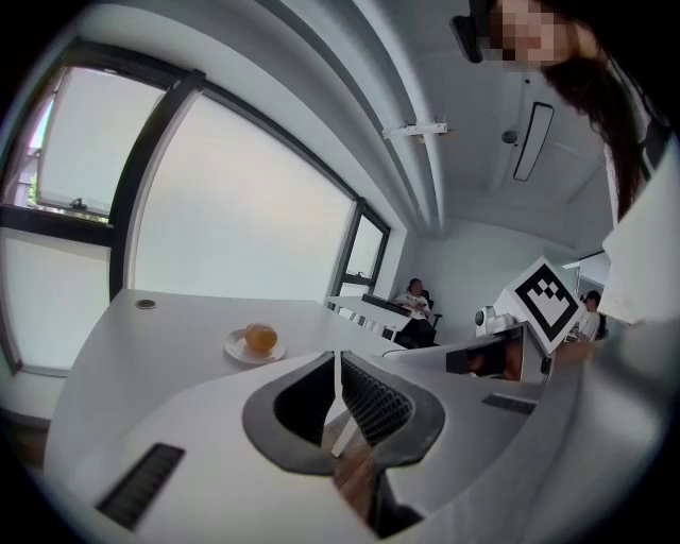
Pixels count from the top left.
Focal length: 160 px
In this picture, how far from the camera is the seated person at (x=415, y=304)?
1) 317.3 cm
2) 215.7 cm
2)
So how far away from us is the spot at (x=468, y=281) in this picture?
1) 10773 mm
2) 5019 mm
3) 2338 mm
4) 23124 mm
3)
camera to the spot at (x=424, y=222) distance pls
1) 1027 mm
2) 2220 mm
2)
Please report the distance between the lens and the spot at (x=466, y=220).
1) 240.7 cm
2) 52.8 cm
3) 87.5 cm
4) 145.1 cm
1)
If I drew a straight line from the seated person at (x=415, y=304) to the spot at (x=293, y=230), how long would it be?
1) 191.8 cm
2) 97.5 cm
1)
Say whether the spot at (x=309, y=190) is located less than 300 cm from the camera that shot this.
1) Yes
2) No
1)
